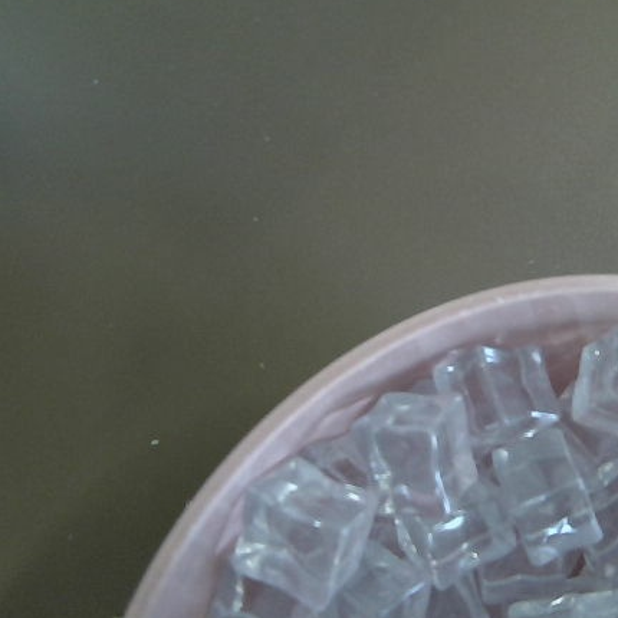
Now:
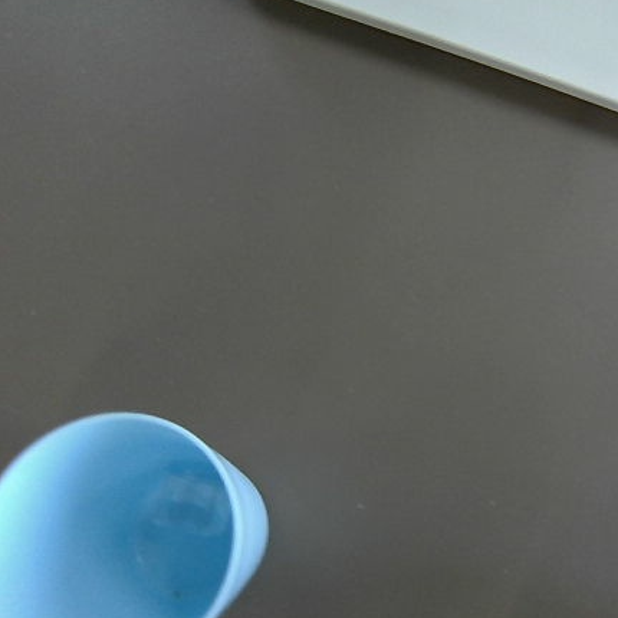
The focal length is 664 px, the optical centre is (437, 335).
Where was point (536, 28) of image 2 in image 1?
out of view
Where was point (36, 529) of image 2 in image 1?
out of view
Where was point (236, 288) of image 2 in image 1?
out of view
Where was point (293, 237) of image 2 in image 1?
out of view
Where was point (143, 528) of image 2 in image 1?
out of view
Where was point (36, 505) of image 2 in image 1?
out of view
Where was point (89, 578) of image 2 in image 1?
out of view
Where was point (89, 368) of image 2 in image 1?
out of view
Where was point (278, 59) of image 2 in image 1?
out of view
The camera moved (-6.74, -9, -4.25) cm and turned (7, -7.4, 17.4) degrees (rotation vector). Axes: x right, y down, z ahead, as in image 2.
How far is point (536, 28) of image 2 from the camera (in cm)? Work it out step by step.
Match in image 1: out of view, so can't triangulate
Estimated depth ≈ 33.2 cm
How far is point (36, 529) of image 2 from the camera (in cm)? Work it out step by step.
Match in image 1: out of view, so can't triangulate
Estimated depth ≈ 21.1 cm
